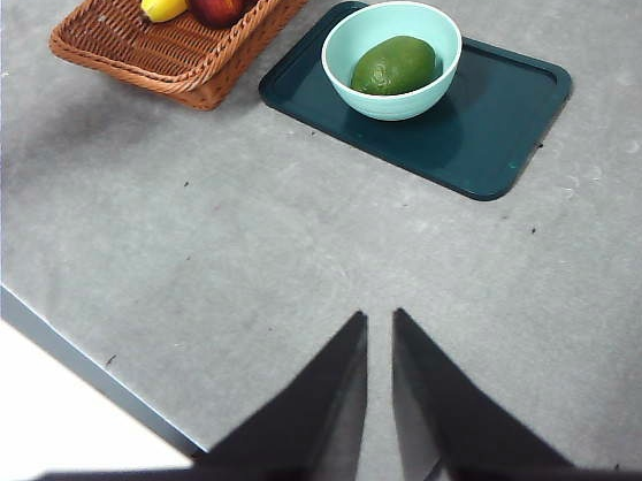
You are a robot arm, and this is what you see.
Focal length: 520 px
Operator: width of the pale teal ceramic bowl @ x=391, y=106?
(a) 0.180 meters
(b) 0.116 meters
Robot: b
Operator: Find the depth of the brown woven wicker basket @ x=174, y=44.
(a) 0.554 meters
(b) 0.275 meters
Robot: a
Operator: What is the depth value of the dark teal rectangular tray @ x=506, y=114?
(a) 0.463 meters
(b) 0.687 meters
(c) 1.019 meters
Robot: a
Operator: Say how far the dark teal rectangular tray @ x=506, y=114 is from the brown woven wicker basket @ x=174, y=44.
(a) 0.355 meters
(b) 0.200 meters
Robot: a
